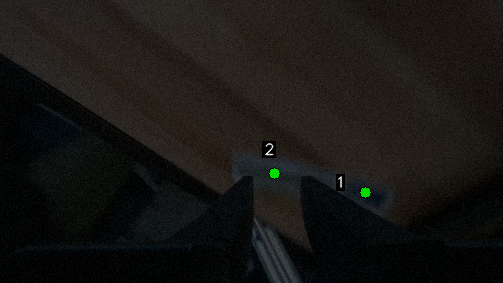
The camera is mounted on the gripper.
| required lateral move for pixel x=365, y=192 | Right |
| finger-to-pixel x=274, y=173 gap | 11.6 centimeters |
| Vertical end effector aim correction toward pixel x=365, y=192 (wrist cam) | Down |
